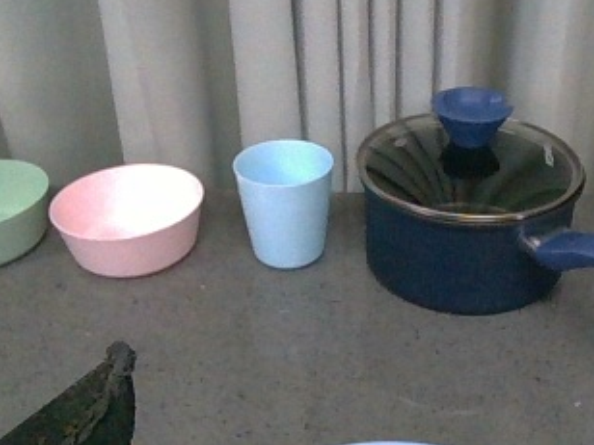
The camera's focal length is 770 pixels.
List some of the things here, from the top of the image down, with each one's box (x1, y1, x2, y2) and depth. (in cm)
light blue cup: [233, 139, 334, 270]; 60.2 cm
pink bowl: [48, 164, 204, 277]; 65.6 cm

